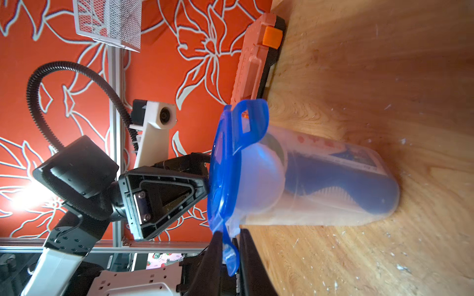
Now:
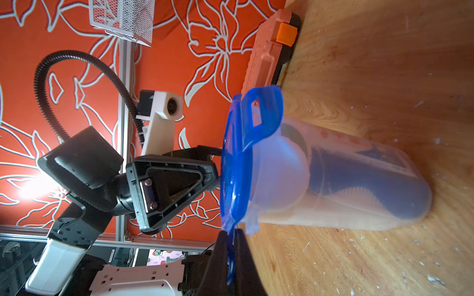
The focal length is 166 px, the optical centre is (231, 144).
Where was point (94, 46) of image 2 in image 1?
[82, 53]
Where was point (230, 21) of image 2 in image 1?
[218, 23]
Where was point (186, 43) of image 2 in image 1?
[175, 47]
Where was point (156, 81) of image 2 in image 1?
[147, 86]
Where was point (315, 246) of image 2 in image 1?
[304, 242]
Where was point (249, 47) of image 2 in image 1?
[238, 49]
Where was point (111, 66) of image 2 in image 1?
[100, 73]
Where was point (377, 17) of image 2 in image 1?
[351, 23]
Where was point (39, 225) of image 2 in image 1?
[33, 236]
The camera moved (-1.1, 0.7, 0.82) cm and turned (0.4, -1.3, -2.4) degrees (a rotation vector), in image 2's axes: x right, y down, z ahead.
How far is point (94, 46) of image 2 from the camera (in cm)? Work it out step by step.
In image 1: (82, 53)
Lens distortion: small, but non-square pixels can throw off triangulation
Depth ≈ 48.5 cm
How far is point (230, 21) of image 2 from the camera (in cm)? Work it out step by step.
In image 1: (218, 23)
Lens distortion: small, but non-square pixels can throw off triangulation
Depth ≈ 51.3 cm
